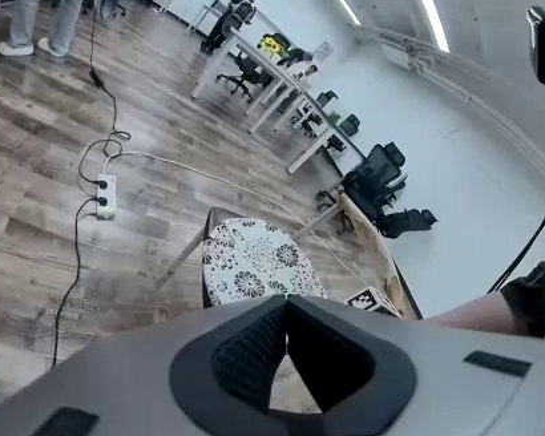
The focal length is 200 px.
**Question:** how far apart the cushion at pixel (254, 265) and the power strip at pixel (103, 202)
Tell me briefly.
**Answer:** 2.2 ft

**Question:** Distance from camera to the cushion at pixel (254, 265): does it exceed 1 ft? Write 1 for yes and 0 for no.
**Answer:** 1

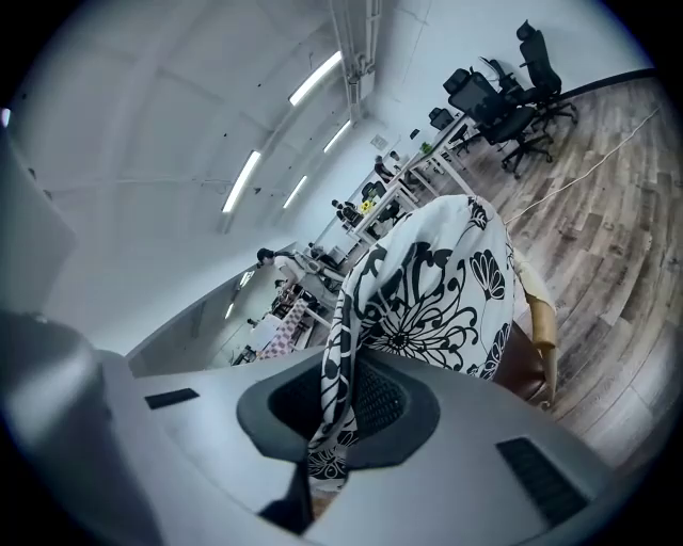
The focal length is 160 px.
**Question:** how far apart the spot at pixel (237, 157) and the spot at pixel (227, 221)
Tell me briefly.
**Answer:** 5.6 ft

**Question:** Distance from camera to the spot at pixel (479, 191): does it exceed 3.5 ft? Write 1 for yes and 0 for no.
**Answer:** 1

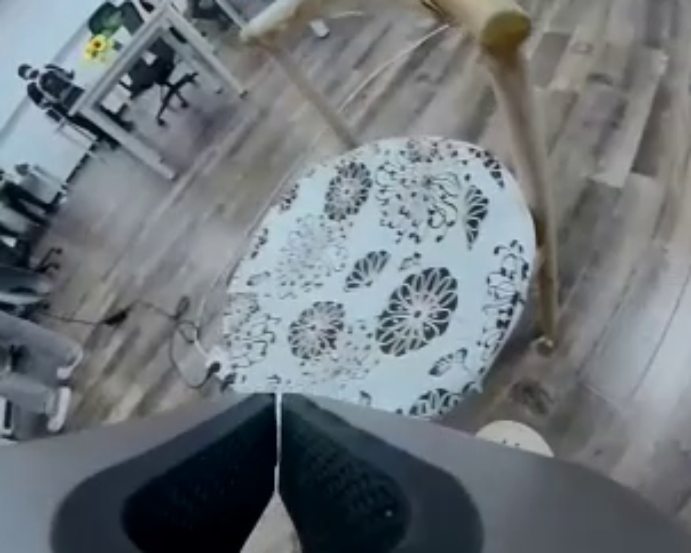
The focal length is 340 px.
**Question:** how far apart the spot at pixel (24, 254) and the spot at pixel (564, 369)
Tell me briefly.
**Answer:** 13.1 ft

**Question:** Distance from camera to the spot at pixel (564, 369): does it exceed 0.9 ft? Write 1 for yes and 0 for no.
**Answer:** 1

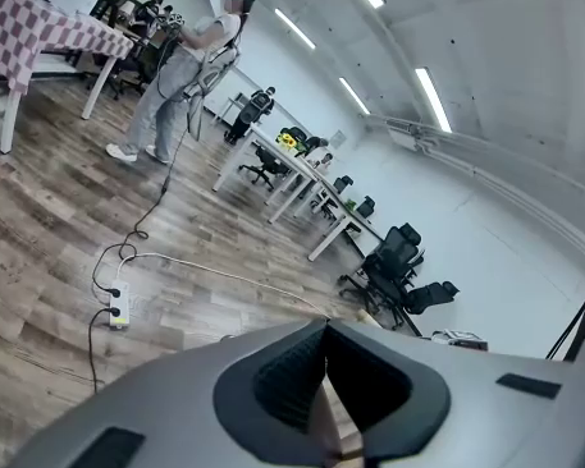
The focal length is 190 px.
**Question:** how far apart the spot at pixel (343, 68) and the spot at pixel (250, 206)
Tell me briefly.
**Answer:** 15.0 ft

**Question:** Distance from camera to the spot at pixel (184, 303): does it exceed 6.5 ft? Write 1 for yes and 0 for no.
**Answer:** 0

